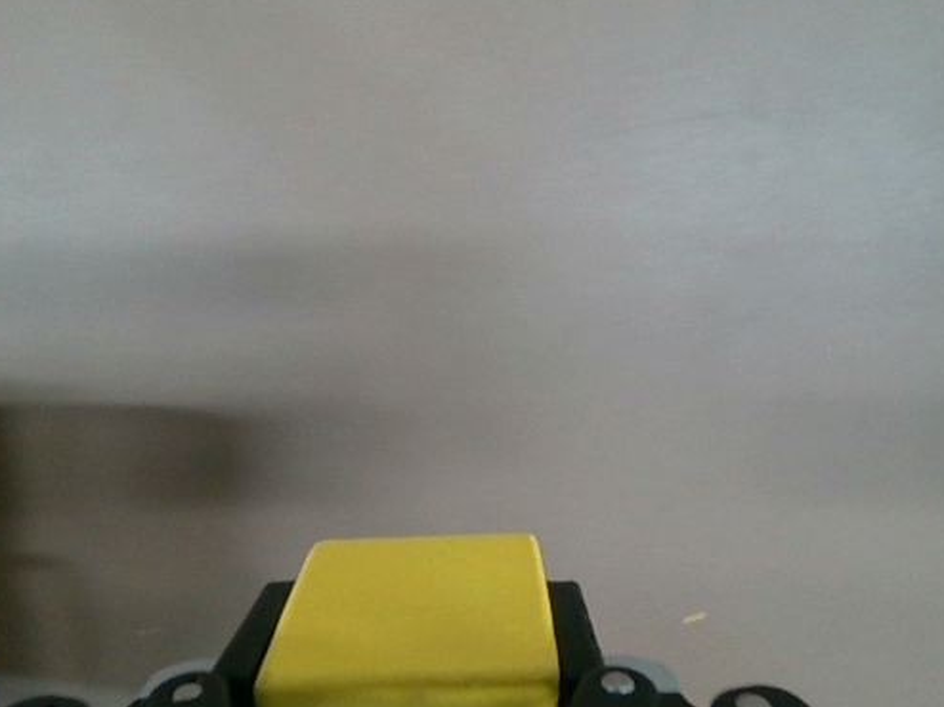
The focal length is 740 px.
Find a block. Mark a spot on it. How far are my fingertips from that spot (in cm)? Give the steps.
Where the fingertips would meet: at (422, 616), depth ≈ 16.4 cm
Block: at (421, 641), depth ≈ 12.6 cm
Forward = object depth − fingertip depth = 12.6 − 16.4 = -3.8 cm
Right of the fingertips ≈ 0.2 cm
Down from the fingertips ≈ -0.9 cm
Straight-line distance = √(forward² + right² + down²) = √((-3.8)² + 0.2² + (-0.9)²) = 3.9 cm
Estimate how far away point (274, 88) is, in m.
0.373
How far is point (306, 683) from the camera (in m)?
0.116
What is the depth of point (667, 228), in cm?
37.5
